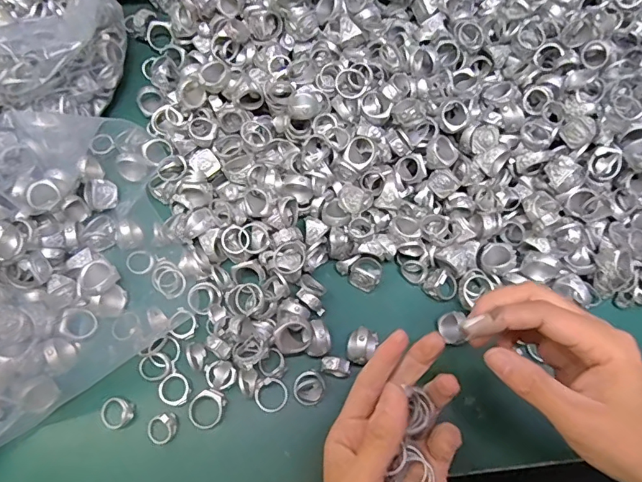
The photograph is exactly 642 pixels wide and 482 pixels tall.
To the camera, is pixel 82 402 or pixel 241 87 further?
pixel 241 87

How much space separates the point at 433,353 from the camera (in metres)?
0.26

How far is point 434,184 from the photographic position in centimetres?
39.1

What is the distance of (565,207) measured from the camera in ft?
1.29

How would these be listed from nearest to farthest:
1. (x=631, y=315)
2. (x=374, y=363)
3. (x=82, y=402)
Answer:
(x=374, y=363)
(x=82, y=402)
(x=631, y=315)

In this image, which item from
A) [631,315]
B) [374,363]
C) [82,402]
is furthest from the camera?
[631,315]

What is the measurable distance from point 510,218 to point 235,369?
0.25 metres

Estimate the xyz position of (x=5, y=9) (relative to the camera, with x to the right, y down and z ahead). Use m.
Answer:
(-0.231, -0.170, 0.345)

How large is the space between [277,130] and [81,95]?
0.562 feet

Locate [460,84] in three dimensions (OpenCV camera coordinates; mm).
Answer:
(118, -132, 398)

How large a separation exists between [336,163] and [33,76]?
243 millimetres

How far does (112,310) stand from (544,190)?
14.02 inches

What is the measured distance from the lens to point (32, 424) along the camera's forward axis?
1.091 ft

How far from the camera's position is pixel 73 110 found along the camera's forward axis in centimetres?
40.2

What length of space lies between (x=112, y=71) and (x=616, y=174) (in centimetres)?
43.3

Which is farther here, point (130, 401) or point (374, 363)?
point (130, 401)

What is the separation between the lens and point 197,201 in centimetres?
39.0

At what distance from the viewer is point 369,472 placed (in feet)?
0.76

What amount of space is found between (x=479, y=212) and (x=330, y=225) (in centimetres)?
12.4

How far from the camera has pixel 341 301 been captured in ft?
1.26

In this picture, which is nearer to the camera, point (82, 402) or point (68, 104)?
point (82, 402)

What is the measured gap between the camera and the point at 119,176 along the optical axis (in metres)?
0.41

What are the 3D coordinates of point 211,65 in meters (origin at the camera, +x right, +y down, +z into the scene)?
(-0.093, -0.150, 0.401)
